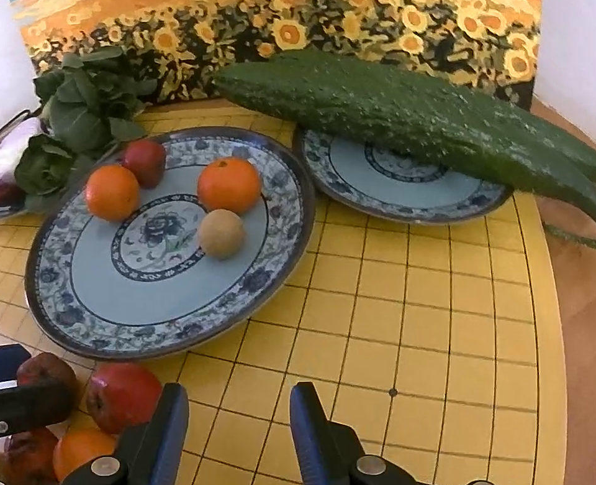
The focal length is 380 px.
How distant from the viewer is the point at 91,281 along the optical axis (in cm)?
19.3

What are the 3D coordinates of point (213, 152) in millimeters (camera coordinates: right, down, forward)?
(-56, -63, 253)

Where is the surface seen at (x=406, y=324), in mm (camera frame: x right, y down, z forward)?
(51, 36, 169)

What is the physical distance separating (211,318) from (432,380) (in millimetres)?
102

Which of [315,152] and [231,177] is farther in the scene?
[315,152]

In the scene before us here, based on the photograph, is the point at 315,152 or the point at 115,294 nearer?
the point at 115,294

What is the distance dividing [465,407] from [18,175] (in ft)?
1.004

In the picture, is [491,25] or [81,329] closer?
[81,329]

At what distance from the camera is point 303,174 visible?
213 millimetres

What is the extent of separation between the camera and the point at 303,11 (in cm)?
27.3

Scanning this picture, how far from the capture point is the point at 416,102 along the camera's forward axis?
7.95 inches

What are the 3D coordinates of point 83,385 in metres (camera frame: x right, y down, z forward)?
(-0.105, 0.069, 0.157)

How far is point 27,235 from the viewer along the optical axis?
0.239 meters

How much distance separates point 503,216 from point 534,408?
0.115 m

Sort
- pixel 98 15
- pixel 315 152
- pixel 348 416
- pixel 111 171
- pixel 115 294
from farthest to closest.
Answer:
pixel 98 15 > pixel 315 152 > pixel 111 171 > pixel 115 294 > pixel 348 416

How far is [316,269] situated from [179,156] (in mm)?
134

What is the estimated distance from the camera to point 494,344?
0.157m

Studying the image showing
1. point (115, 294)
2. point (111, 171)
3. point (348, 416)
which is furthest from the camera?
point (111, 171)

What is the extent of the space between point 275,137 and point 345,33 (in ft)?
0.371

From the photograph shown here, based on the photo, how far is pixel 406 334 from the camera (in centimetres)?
16.6

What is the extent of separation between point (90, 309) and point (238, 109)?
206mm

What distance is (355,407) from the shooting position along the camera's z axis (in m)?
0.145

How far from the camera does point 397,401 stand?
146 millimetres
